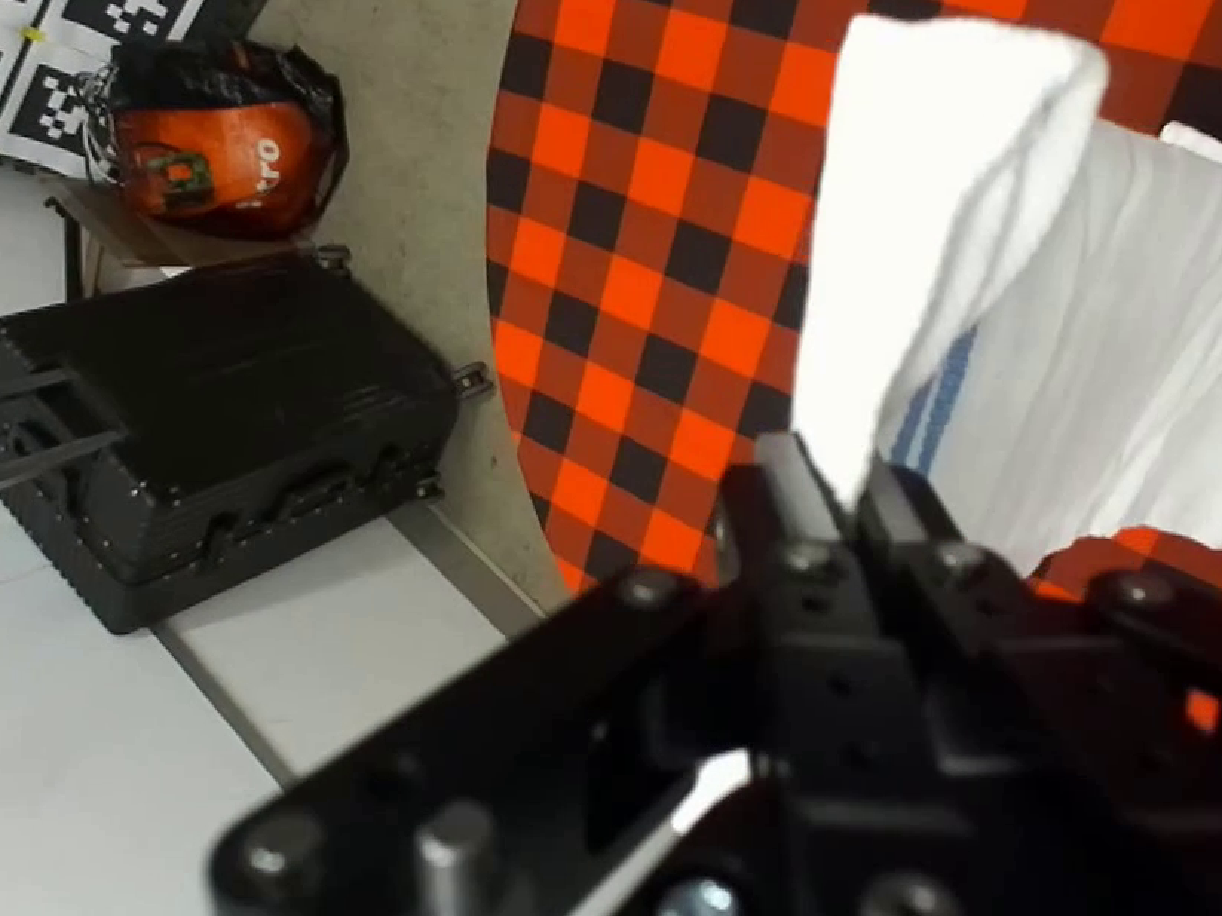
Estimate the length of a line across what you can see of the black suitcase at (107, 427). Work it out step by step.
Actual size ≈ 46.8 cm
Endpoints: (52, 304), (189, 607)
Apparent size = sqrt((189 - 52)^2 + (607 - 304)^2) = 333 px
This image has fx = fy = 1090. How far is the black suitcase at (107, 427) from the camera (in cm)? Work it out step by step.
Depth = focal length * actual size / apparent size = 1090 * 46.8 / 333 = 153.2 cm
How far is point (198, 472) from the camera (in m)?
1.426
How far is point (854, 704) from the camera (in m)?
0.096
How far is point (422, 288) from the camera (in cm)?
188.5
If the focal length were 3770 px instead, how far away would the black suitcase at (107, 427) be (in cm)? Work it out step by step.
Depth = focal length * actual size / apparent size = 3770 * 46.8 / 333 = 529.8 cm
